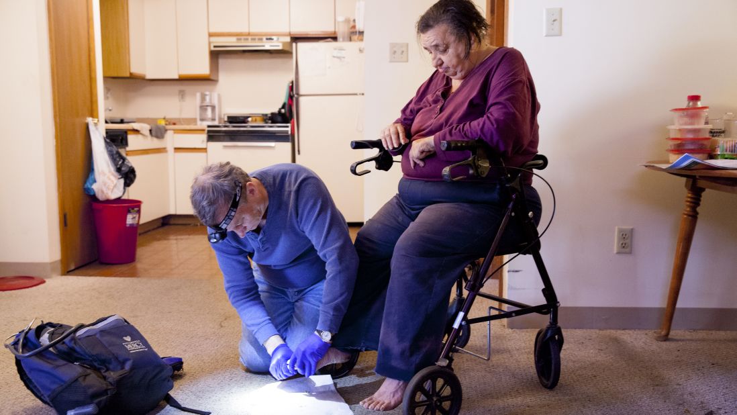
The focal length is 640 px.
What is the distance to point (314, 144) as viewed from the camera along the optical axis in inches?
214

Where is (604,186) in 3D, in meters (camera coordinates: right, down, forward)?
(0.94, -0.08, 2.55)

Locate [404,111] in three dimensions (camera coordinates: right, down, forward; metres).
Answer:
(0.12, -0.32, 2.12)

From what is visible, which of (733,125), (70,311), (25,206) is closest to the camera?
(733,125)

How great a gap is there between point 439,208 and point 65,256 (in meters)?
2.60

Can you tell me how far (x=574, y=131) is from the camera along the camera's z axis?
2.53m

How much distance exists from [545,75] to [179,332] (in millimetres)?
1758

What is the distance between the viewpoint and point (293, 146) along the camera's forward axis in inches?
218

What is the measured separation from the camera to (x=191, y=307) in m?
2.90

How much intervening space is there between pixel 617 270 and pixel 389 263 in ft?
3.63

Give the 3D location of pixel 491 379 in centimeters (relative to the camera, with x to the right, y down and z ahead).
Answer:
(40, 55, 207)

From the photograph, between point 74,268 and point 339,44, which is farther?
point 339,44

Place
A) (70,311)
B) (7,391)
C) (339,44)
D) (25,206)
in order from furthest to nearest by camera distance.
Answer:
(339,44) → (25,206) → (70,311) → (7,391)

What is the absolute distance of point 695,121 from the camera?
7.55 ft

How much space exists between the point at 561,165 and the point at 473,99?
0.88 metres

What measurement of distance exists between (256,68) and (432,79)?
429 cm

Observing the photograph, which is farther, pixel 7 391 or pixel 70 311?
pixel 70 311

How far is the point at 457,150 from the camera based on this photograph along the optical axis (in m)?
1.64

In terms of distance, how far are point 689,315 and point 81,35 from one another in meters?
3.45

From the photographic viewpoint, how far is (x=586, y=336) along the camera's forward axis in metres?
2.51

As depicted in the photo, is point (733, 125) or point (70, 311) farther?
point (70, 311)

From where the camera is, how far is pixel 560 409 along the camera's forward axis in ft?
6.05

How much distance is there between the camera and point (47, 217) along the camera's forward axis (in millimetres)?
3441
